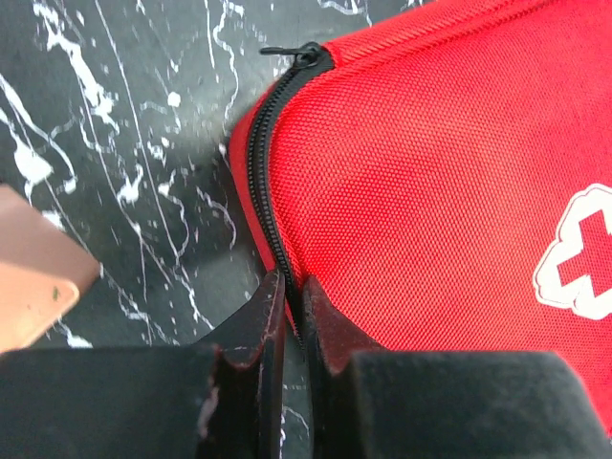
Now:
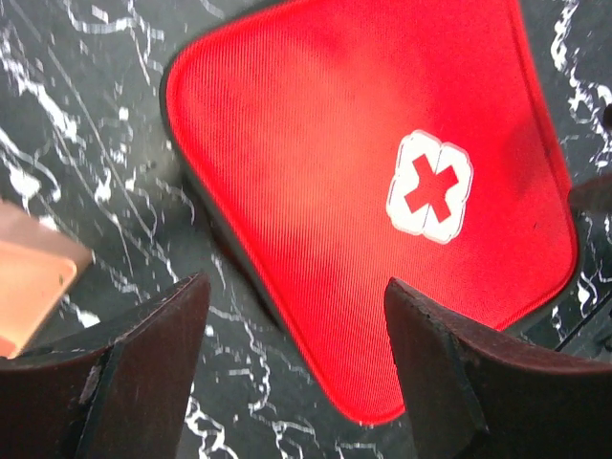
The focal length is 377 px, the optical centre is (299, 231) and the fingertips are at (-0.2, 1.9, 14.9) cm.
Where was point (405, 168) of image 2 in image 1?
[569, 231]
